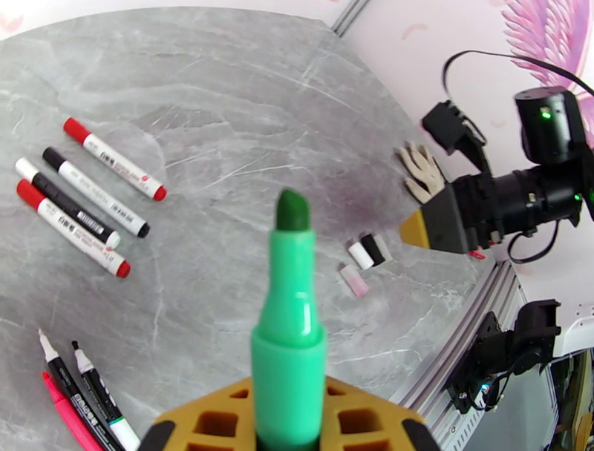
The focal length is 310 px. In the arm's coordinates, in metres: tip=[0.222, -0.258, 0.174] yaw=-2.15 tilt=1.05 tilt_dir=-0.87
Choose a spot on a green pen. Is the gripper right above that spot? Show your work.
Green pen: pixel (290, 326)
Spot straight below the gripper: (199, 383)
Offset right in the image ≈ -0.025 m (as if seen from straight overhead; perspective puts the point's pixel right of the landing spot)
Offset up in the image ≈ 0.009 m
Image right, in the arm's axes = (cos(yaw), sin(yaw)) = (cos(-2.15), sin(-2.15)) = (-0.547, -0.837)
Image up, in the arm's axes = (-sin(yaw), cos(yaw)) = (0.837, -0.547)
Move = offset right × image right + offset up × image up = -0.025 × (-0.547, -0.837) + 0.009 × (0.837, -0.547) = (0.021, 0.016) m
Goal = tip + move = (0.222, -0.258) + (0.021, 0.016) = (0.243, -0.242) m
Length of the move = √(0.021² + 0.016²) = 0.026 m
Lined up (within 0.02 m)? 0.026 ≥ 0.02, so no
